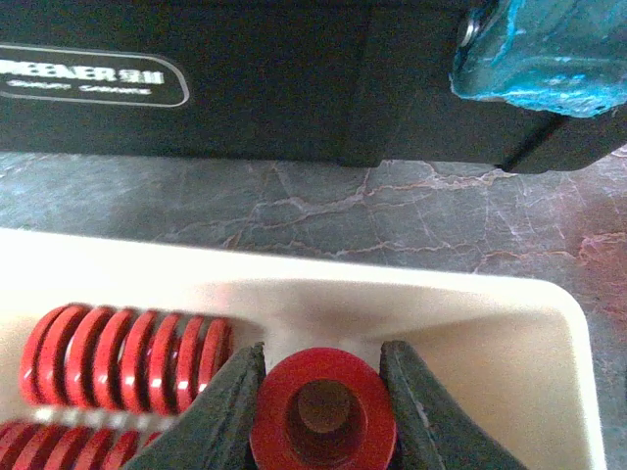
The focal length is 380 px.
Seen from the camera, of pixel (x=42, y=354) and pixel (x=558, y=230) the further one is pixel (x=558, y=230).
Pixel (x=575, y=110) is at a depth of 9.1cm.
The distance between the lens and pixel (x=105, y=40) is 8.9cm.
Depth-wise, of pixel (x=22, y=415) and pixel (x=454, y=224), the nearer is pixel (x=22, y=415).
The distance of pixel (x=558, y=230) from pixel (x=22, y=415) is about 19.8cm.
